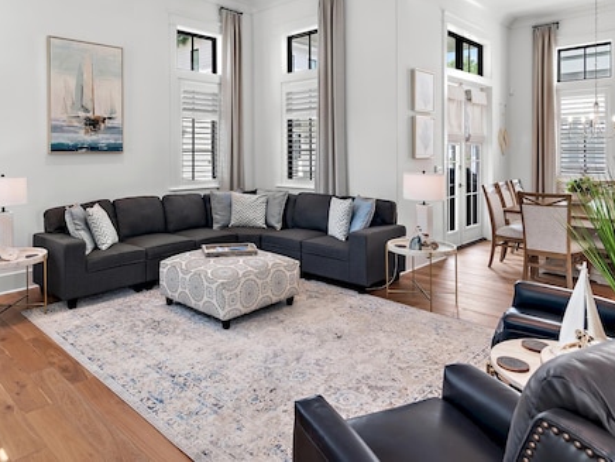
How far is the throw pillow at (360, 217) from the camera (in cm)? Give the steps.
Edges: (361, 196), (355, 232)
True size ≈ 38.1 cm
Size in the image = √((361 − 355)² + (232 − 196)²) = 36 px
Focal length ≈ 470 px
Depth = focal length × true size / size in the image = 470 × 38.1 / 36 = 497.4 cm
